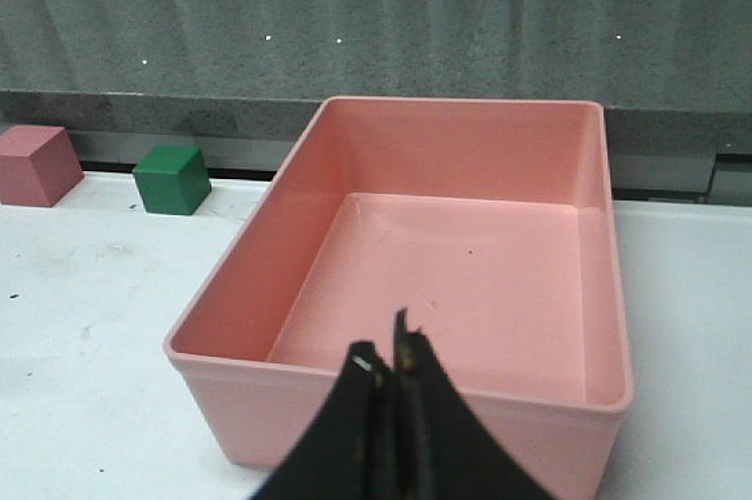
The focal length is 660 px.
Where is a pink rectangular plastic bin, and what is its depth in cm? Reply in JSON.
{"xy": [460, 211], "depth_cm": 60.0}
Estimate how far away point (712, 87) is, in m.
0.569
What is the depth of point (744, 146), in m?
0.544
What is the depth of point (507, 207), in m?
0.599
